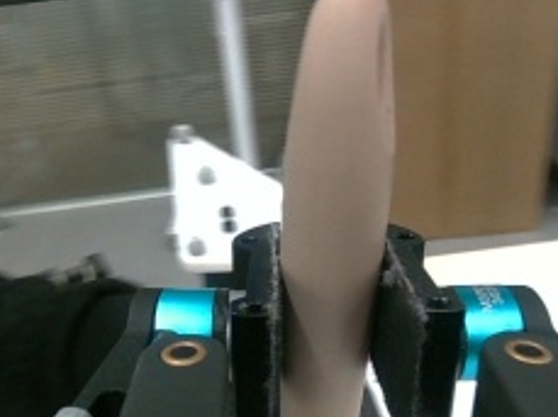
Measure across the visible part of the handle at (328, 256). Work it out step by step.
Physical span: about 1.7 cm
Opposite edges: (280, 251), (380, 262)
Span in pixels = sqrt((380 - 280)^2 + (262 - 251)^2) = 101 px
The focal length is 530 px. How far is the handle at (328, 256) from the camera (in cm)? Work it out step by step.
Distance = focal length * physical span / span in pixels = 530 * 1.7 / 101 = 8.9 cm
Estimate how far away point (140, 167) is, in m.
2.690
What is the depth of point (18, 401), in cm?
34.2
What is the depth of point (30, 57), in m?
2.426
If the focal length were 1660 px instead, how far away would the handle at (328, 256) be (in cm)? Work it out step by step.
Distance = focal length * physical span / span in pixels = 1660 * 1.7 / 101 = 27.9 cm
